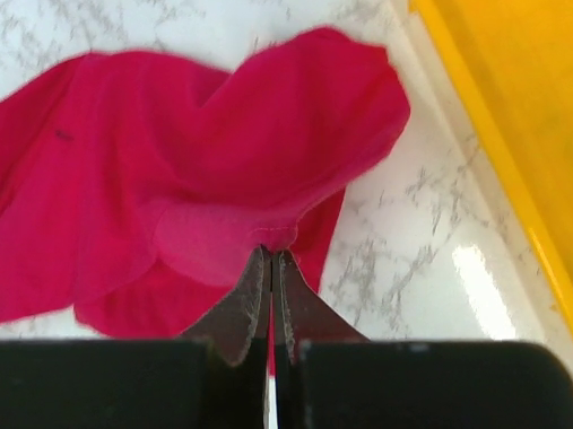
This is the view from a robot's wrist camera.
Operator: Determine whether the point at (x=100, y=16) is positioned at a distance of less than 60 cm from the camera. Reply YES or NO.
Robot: YES
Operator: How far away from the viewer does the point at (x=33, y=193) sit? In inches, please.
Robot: Roughly 17.6 in
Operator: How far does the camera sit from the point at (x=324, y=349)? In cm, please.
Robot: Roughly 3.5 cm
